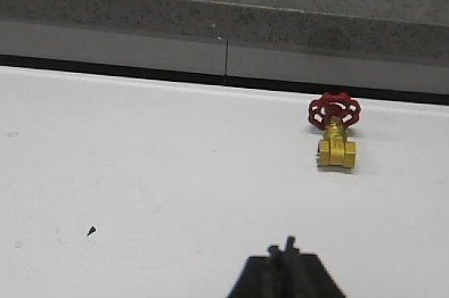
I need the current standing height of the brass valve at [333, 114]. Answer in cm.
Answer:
4.0 cm
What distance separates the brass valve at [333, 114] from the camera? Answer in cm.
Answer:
54.5 cm
